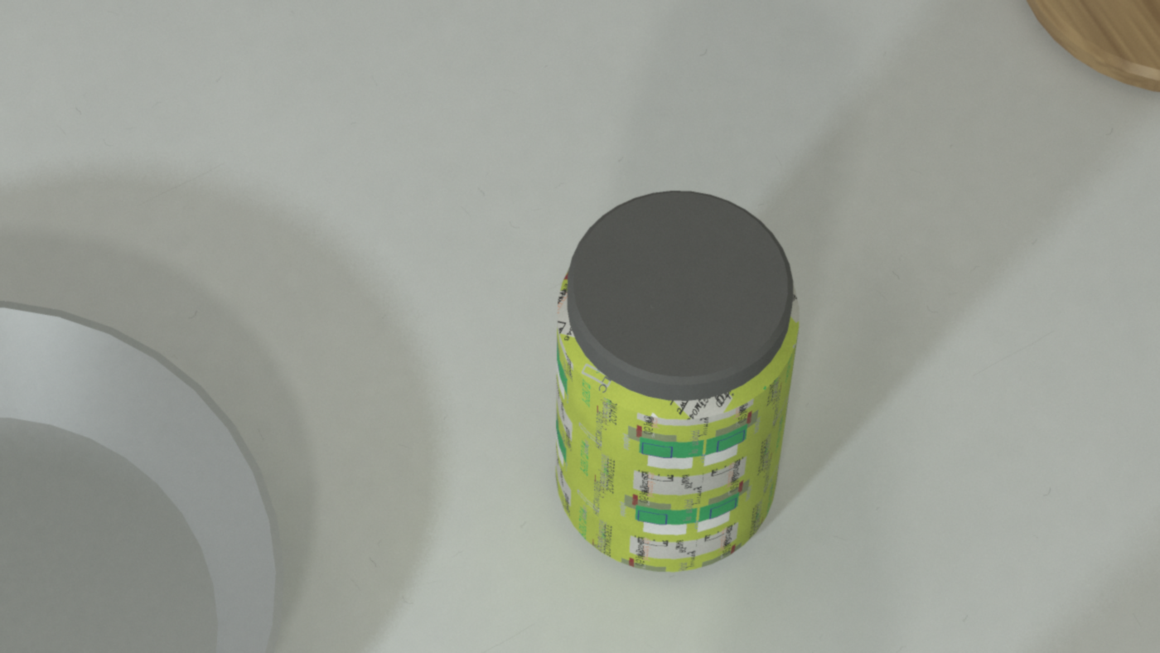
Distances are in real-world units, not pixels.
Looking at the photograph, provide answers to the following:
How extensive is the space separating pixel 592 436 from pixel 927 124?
251 mm

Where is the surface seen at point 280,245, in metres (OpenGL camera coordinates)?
(-0.117, 0.032, -1.207)

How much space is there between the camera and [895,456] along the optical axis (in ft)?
3.817

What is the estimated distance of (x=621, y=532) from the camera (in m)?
1.112

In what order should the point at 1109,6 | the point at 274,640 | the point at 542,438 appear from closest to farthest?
the point at 274,640, the point at 542,438, the point at 1109,6

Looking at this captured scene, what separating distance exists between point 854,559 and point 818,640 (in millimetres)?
36

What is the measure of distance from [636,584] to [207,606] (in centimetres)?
15.7

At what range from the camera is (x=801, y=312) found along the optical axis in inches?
47.02

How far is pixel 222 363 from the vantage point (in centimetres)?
118.0

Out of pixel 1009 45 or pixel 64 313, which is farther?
pixel 1009 45

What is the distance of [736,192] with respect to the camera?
4.008 feet

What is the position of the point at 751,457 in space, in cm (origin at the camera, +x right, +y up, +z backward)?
(6.0, -4.6, -107.4)

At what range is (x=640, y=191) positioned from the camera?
122.1 cm

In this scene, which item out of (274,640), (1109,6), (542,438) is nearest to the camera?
(274,640)

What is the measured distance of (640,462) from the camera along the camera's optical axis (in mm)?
1060

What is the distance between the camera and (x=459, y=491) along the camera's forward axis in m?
1.154

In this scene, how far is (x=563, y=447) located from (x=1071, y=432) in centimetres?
20.3

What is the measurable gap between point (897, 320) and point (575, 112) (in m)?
0.158

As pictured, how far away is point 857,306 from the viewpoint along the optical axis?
1196 millimetres

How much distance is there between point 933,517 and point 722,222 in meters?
0.172

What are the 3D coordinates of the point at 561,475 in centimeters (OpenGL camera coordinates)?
(-0.7, -5.4, -112.7)

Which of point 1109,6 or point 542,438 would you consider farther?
point 1109,6

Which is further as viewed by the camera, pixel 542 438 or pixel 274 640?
pixel 542 438
